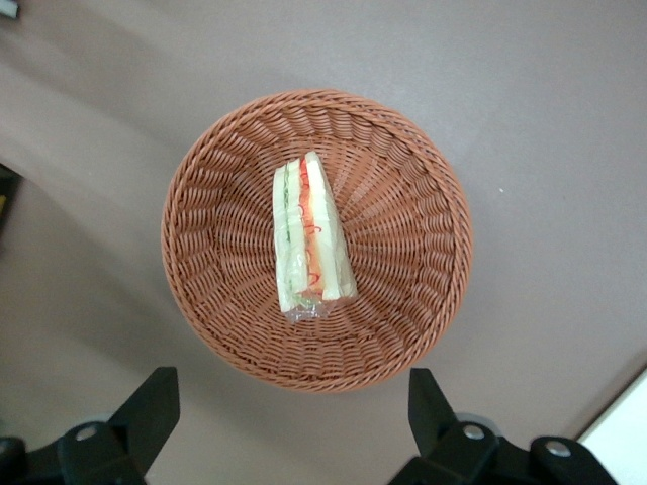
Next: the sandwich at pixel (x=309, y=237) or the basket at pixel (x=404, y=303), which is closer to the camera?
That's the sandwich.
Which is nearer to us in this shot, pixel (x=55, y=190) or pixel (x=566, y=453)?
Pixel (x=566, y=453), by the look of it.
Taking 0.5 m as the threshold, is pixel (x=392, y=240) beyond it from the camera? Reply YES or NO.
NO
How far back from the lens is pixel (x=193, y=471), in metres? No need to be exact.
It's roughly 0.51 m from the lens.
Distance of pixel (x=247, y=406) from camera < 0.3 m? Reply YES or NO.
NO
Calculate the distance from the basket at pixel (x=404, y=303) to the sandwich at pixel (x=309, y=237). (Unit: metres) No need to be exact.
It's about 0.15 m.
